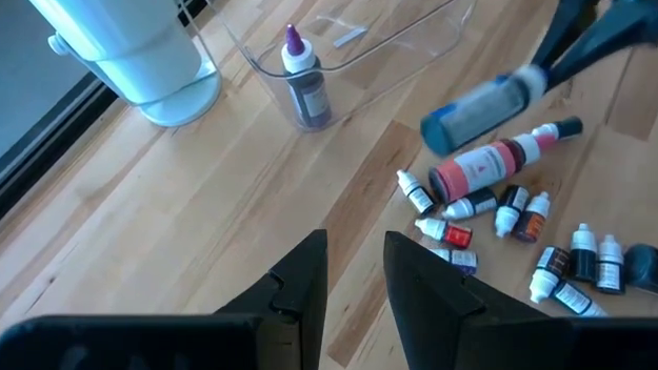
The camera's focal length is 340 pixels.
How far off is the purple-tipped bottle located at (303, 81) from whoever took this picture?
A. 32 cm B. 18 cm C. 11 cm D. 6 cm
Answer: A. 32 cm
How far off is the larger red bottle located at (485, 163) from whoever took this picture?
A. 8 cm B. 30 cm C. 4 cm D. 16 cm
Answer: B. 30 cm
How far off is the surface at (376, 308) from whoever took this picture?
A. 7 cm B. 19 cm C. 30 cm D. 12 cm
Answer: C. 30 cm
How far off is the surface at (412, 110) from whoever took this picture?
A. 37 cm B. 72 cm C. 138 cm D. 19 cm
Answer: A. 37 cm
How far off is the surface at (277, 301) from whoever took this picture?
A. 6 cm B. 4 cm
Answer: A. 6 cm
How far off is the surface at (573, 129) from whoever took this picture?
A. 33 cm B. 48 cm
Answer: A. 33 cm
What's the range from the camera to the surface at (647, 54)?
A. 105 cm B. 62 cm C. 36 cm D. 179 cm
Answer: C. 36 cm
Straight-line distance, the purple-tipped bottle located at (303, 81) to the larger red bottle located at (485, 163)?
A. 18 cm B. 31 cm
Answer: A. 18 cm
